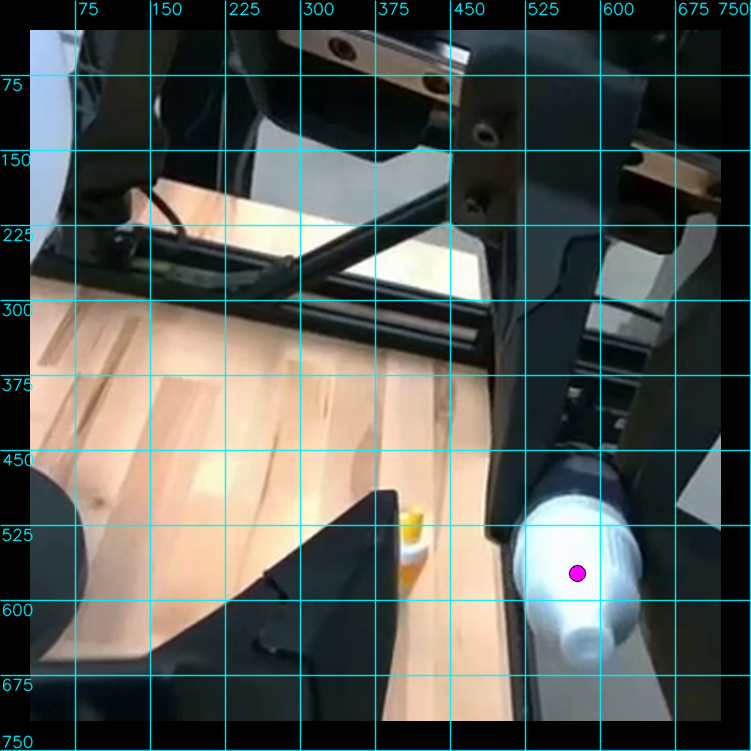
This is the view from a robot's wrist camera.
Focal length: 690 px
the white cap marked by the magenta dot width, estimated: 0.6 inches
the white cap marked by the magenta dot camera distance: 3.4 inches
